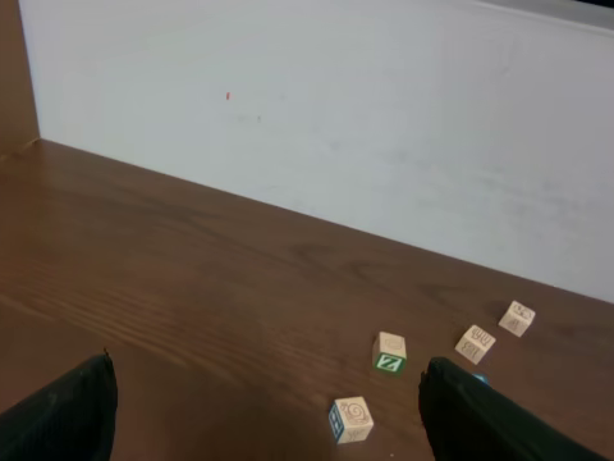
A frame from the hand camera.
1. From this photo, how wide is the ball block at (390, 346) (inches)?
1.4 inches
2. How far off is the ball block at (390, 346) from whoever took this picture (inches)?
18.4 inches
